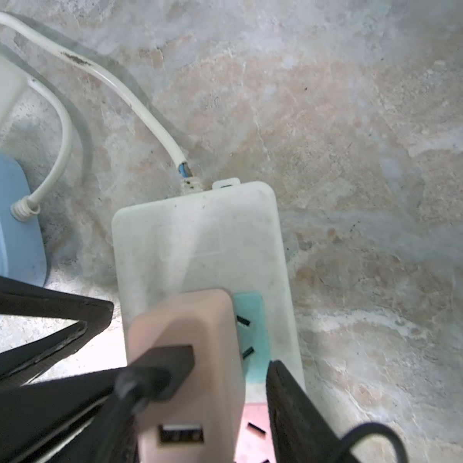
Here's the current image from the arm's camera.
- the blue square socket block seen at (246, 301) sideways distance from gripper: right by 2 centimetres
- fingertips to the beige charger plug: 3 centimetres
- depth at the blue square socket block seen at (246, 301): 11 centimetres
